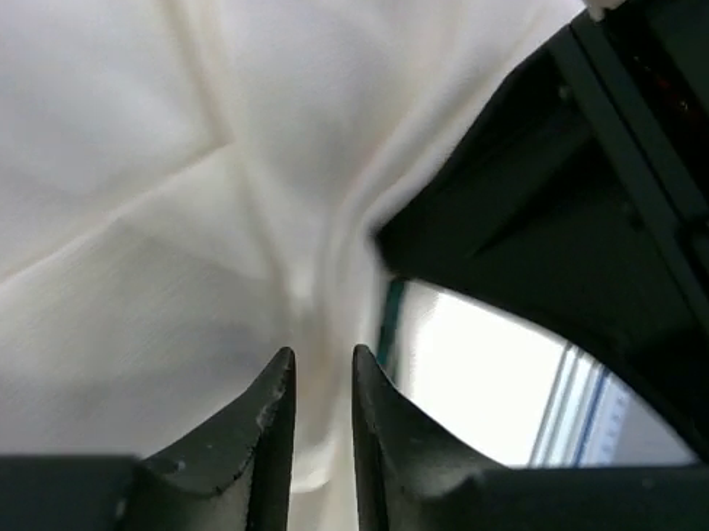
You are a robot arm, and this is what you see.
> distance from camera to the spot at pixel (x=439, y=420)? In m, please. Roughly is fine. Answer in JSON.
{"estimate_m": 0.23}
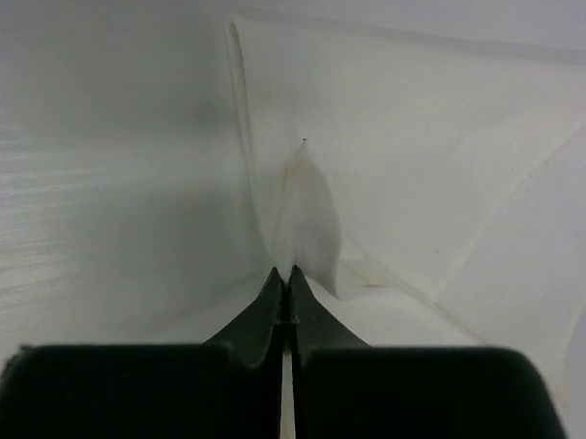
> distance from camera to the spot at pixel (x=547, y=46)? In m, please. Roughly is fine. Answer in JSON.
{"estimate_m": 0.22}
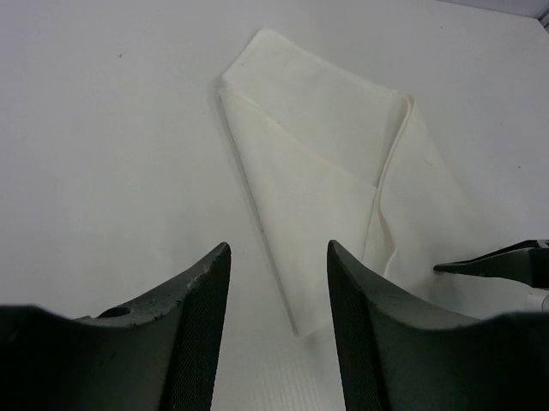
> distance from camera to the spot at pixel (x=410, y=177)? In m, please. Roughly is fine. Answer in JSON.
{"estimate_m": 0.36}
